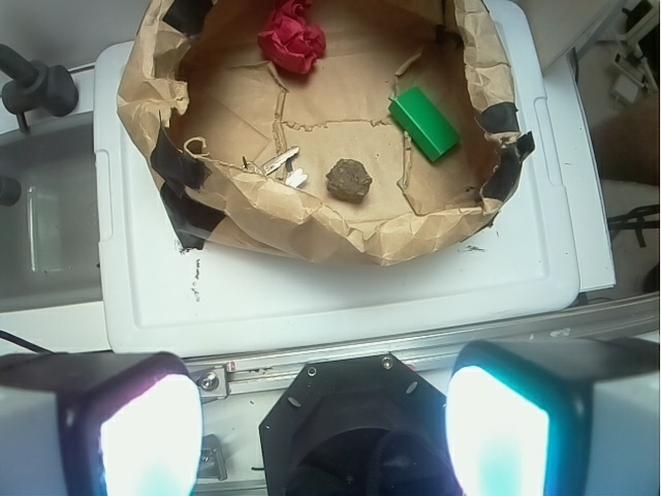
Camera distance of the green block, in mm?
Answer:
277
